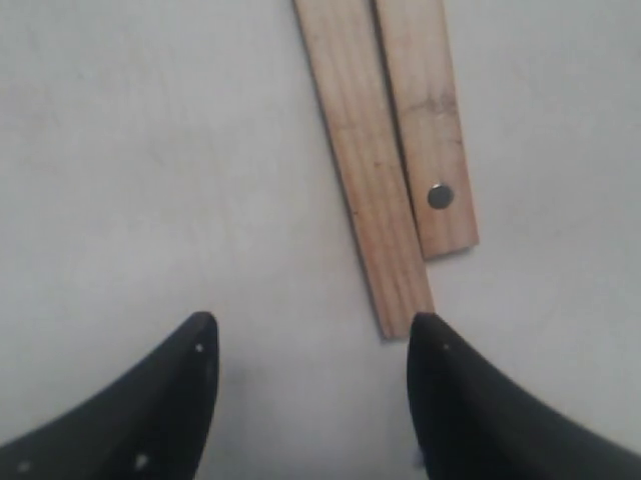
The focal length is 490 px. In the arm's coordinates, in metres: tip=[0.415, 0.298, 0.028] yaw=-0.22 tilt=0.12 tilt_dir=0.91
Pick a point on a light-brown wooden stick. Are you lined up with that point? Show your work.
Light-brown wooden stick: pixel (339, 34)
Spot straight below the gripper: (310, 294)
Error right in the picture ≈ 0.007 m
Error up in the picture ≈ 0.076 m
Picture right, in the arm's axes = (cos(yaw), sin(yaw)) = (cos(-0.22), sin(-0.22)) = (0.976, -0.218)
Picture up, in the arm's axes = (-sin(yaw), cos(yaw)) = (0.218, 0.976)
Move = error right * picture right + error up * picture up = 0.007 * (0.976, -0.218) + 0.076 * (0.218, 0.976) = (0.023, 0.073) m
Goal = tip + move = (0.415, 0.298) + (0.023, 0.073) = (0.438, 0.371) m
Length of the move = sqrt(0.023^2 + 0.073^2) = 0.077 m
Lined up (within 0.02 m)? 0.077 >= 0.02, so no
